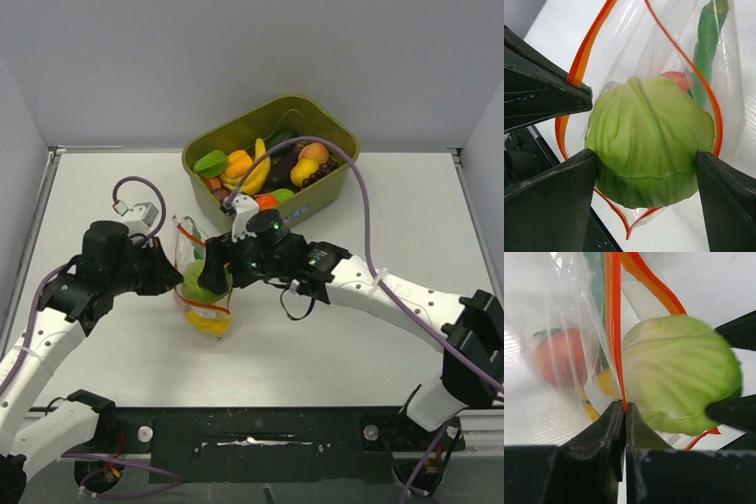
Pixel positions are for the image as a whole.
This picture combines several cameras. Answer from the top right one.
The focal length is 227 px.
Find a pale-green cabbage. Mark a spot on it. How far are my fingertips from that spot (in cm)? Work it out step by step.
Where the fingertips would meet: pixel (646, 153), depth ≈ 14.9 cm
Pale-green cabbage: pixel (650, 139), depth ≈ 12.9 cm
Ahead = object depth − fingertip depth = 12.9 − 14.9 = -2.0 cm
Right of the fingertips ≈ 0.2 cm
Down from the fingertips ≈ -1.0 cm
Distance = √(ahead² + right² + down²) = √((-2.0)² + 0.2² + (-1.0)²) = 2.2 cm
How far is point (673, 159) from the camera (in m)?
0.13
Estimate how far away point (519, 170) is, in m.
0.40
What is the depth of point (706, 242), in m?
0.30
